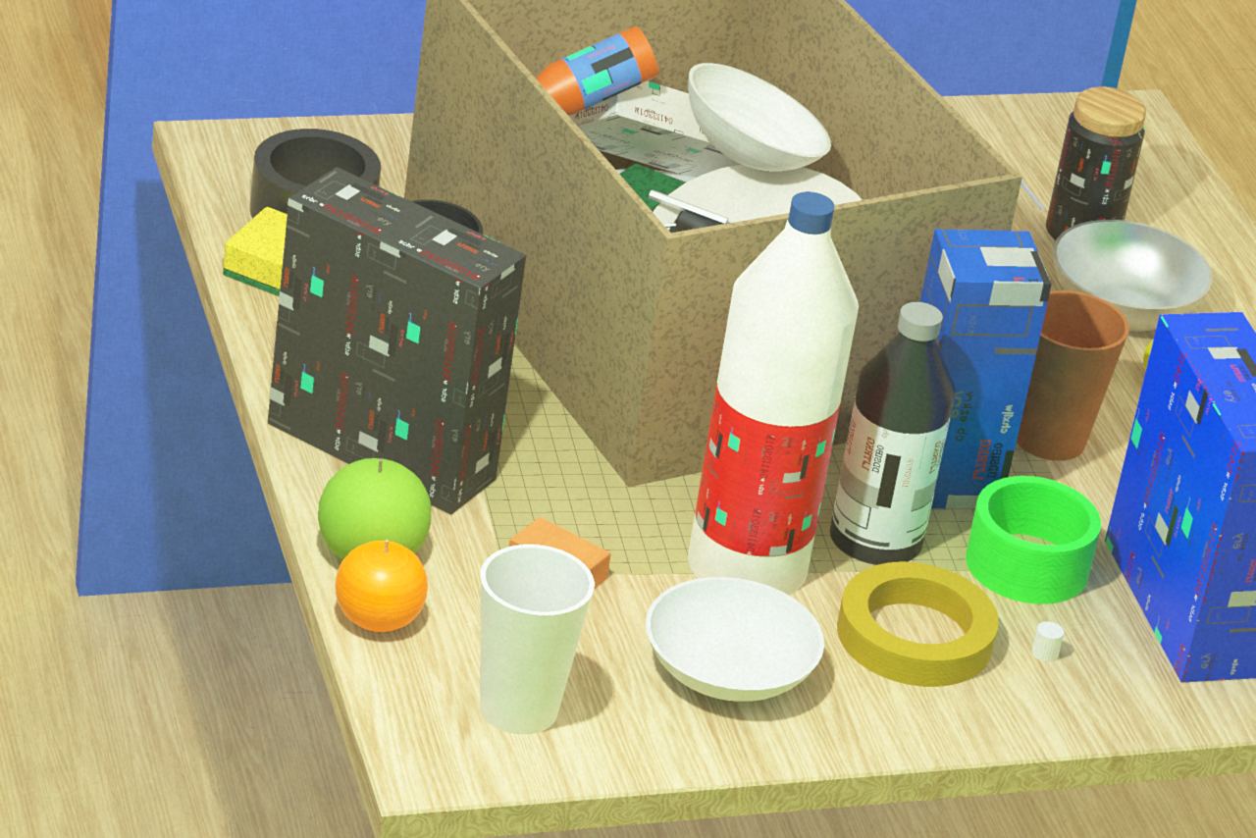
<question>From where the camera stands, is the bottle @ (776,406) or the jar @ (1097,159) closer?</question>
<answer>The bottle</answer>
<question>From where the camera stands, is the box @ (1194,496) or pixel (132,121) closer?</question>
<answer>The box @ (1194,496)</answer>
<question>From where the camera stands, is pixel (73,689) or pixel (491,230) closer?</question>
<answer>Pixel (491,230)</answer>
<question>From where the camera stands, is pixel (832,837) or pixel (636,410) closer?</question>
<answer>Pixel (636,410)</answer>
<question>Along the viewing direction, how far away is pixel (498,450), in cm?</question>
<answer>300 cm</answer>
